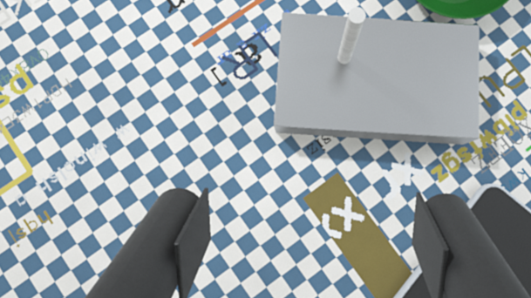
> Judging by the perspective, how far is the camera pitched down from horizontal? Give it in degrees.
approx. 82 deg
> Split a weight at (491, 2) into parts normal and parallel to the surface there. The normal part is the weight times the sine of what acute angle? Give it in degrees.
approx. 45 deg
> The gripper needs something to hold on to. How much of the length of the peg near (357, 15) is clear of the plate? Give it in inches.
approx. 2.5 inches
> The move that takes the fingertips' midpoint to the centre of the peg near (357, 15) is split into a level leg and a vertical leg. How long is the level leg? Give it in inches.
approx. 3.6 inches
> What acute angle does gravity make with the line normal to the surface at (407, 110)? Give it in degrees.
approx. 0 deg
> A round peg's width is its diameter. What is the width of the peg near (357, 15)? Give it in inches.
approx. 0.3 inches
